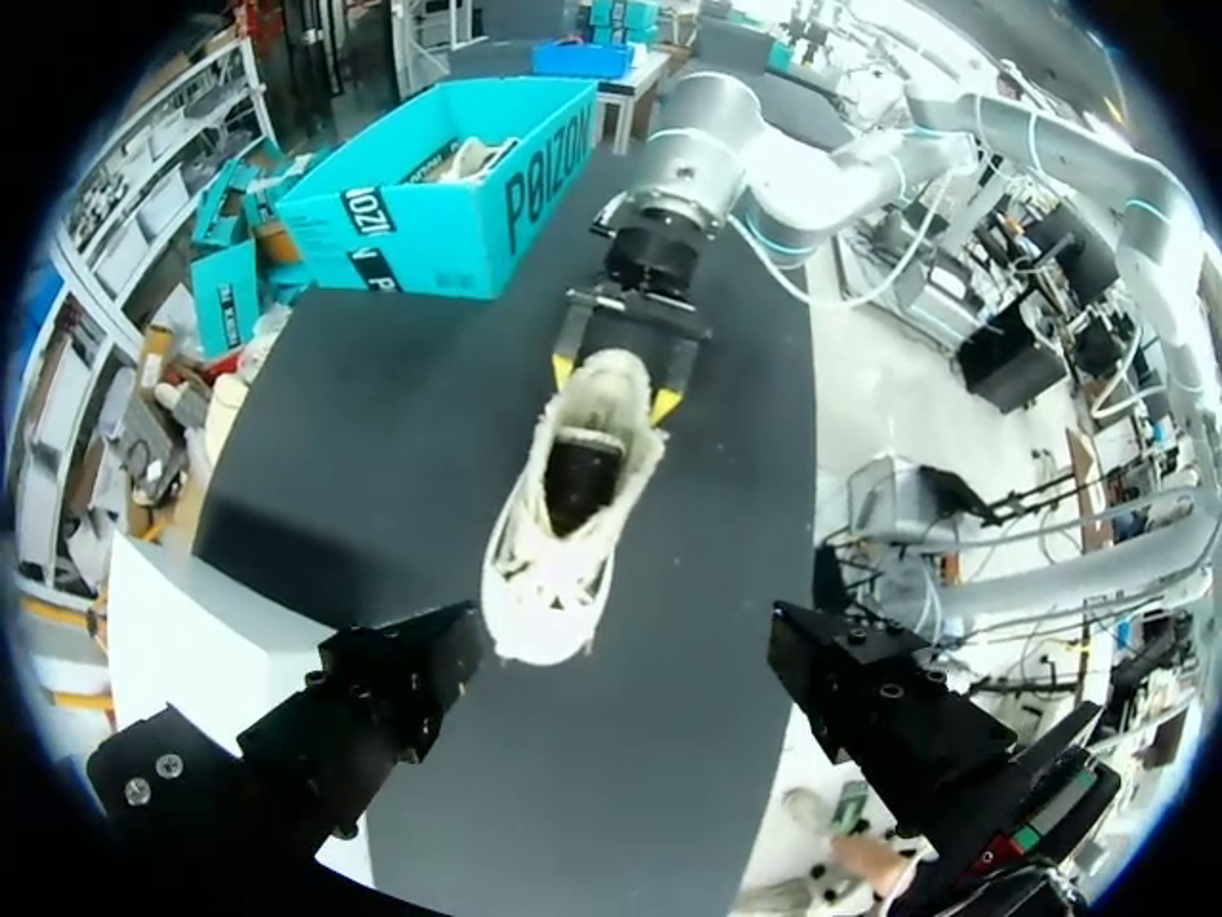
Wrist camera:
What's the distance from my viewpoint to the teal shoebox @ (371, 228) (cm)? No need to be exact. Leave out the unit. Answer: 30
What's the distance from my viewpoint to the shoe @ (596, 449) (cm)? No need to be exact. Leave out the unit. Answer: 29
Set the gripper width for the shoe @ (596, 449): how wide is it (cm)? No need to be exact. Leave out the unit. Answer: 8
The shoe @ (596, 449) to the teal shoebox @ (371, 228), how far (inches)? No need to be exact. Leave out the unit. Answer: 13
